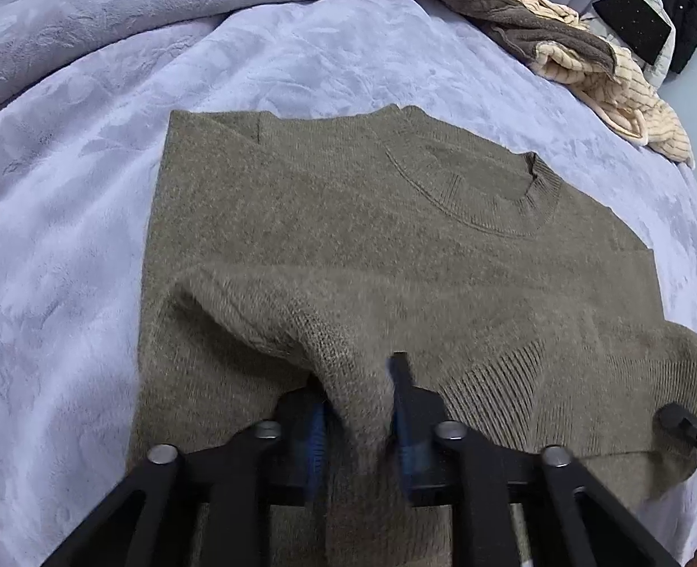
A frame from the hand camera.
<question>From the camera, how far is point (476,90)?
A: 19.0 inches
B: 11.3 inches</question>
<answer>B</answer>
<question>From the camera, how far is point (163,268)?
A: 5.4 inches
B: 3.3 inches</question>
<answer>A</answer>
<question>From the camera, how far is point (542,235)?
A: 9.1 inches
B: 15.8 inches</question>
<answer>A</answer>
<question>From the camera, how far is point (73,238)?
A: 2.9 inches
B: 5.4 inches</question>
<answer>B</answer>
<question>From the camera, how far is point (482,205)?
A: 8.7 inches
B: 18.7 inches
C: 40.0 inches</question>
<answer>A</answer>
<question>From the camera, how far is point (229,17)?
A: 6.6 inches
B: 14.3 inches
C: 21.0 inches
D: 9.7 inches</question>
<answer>D</answer>
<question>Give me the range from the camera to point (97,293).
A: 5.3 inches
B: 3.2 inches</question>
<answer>A</answer>
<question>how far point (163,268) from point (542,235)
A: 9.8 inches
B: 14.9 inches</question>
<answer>A</answer>
